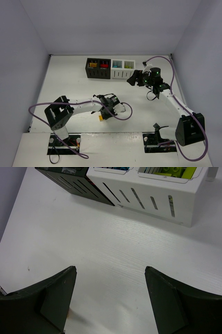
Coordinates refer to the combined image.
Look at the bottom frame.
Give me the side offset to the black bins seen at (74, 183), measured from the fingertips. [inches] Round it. left by 3 in
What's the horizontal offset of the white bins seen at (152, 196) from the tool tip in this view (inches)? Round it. right by 3 in
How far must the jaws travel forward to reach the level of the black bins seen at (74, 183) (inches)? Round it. 10 in
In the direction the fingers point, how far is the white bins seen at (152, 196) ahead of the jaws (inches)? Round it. 5 in
